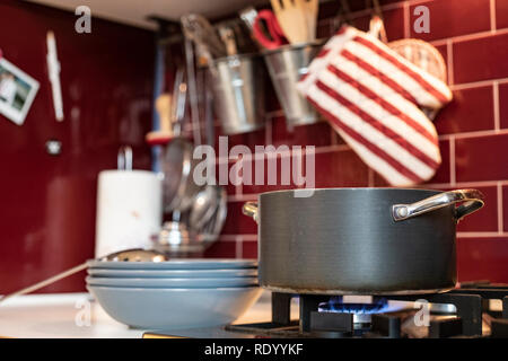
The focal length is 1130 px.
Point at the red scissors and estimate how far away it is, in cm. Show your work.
Pixel: (271, 31)
Opposite edges: (260, 11), (277, 47)
Span in pixels = sqrt((277 - 260)^2 + (47 - 11)^2) = 40 px
Actual span ≈ 7.2 cm
Depth = focal length * actual span / span in pixels = 1130 * 7.2 / 40 = 203.4 cm
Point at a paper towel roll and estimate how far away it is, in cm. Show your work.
Pixel: (127, 210)
Opposite edges: (112, 252), (140, 170)
Span in pixels = sqrt((140 - 112)^2 + (252 - 170)^2) = 87 px
Actual span ≈ 16.5 cm
Depth = focal length * actual span / span in pixels = 1130 * 16.5 / 87 = 214.3 cm
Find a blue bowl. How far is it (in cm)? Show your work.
Pixel: (175, 305)
Opposite edges: (101, 305), (250, 305)
Span in pixels = 250 - 101 = 149 px
Actual span ≈ 20.1 cm
Depth = focal length * actual span / span in pixels = 1130 * 20.1 / 149 = 152.4 cm
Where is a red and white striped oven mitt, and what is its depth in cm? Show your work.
Pixel: (377, 105)
Opposite edges: (326, 43), (434, 173)
Span in pixels = sqrt((434 - 326)^2 + (173 - 43)^2) = 169 px
Actual span ≈ 27.7 cm
Depth = focal length * actual span / span in pixels = 1130 * 27.7 / 169 = 185.2 cm
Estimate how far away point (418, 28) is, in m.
1.93
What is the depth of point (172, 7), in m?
2.25
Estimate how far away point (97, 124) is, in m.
2.29
